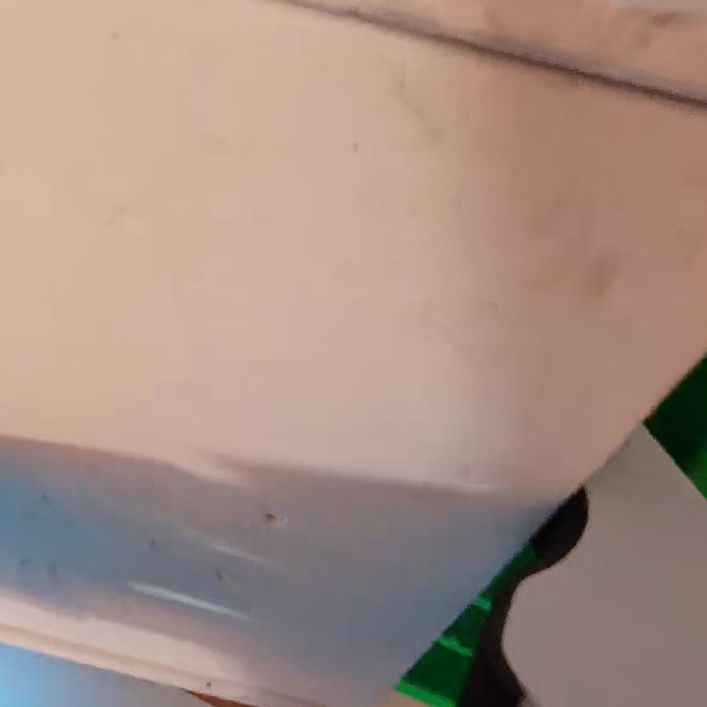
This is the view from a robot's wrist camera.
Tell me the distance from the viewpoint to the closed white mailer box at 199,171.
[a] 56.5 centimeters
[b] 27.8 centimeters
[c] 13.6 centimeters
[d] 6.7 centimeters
d
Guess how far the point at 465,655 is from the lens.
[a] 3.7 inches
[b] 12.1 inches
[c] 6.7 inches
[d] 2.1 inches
b
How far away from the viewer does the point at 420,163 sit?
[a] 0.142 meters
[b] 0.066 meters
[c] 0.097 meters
b
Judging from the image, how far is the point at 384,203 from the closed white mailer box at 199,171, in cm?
1.9 centimeters
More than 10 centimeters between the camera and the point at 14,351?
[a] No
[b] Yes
a
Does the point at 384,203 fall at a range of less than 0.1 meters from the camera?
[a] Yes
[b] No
a
